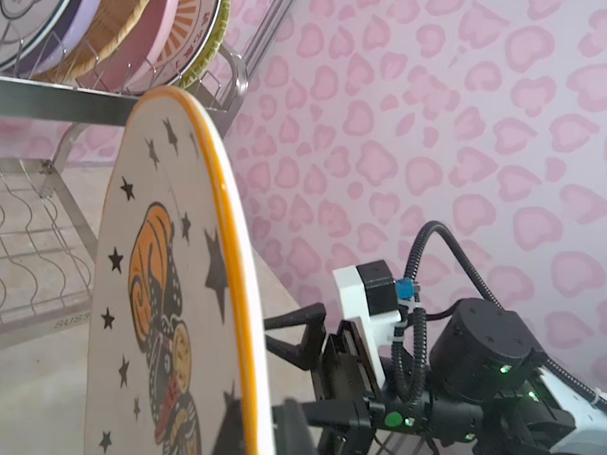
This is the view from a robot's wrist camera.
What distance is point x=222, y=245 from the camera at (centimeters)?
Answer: Approx. 10.0 centimeters.
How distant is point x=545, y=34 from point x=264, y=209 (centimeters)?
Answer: Approx. 64.3 centimeters.
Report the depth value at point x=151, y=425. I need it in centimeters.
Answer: Approx. 15.0 centimeters.
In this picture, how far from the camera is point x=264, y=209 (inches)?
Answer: Approx. 41.1 inches.
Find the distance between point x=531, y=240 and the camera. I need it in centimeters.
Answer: Approx. 77.5 centimeters.
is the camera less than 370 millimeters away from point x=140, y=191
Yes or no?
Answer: Yes.
